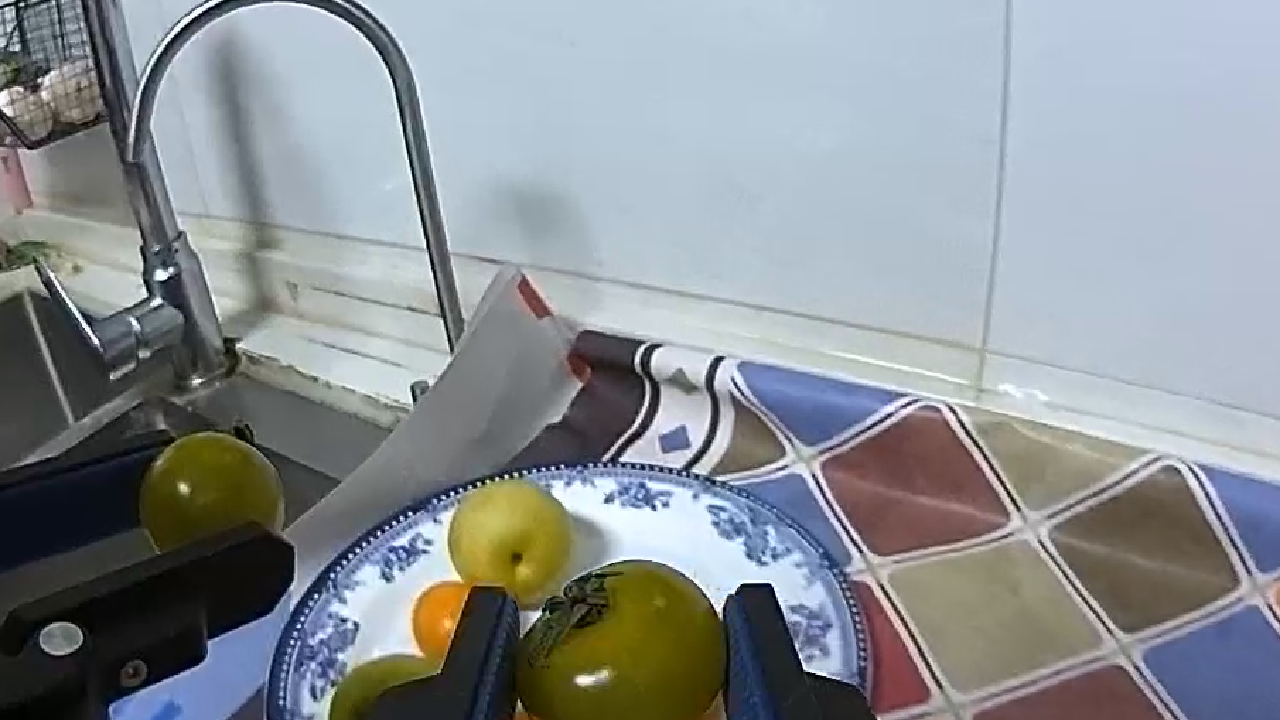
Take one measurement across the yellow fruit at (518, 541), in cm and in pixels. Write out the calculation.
Real size ~ 4.7 cm
Opposite edges: (452, 513), (567, 562)
Apparent size = sqrt((567 - 452)**2 + (562 - 513)**2) = 125 px
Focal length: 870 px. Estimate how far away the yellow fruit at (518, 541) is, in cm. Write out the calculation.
Distance from the camera = focal length * real size / apparent size = 870 * 4.7 / 125 = 32.7 cm
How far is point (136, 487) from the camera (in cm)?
15.1
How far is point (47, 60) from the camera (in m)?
0.686
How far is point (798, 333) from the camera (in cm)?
40.5
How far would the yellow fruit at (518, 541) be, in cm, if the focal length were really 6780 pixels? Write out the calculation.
Distance from the camera = focal length * real size / apparent size = 6780 * 4.7 / 125 = 254.9 cm
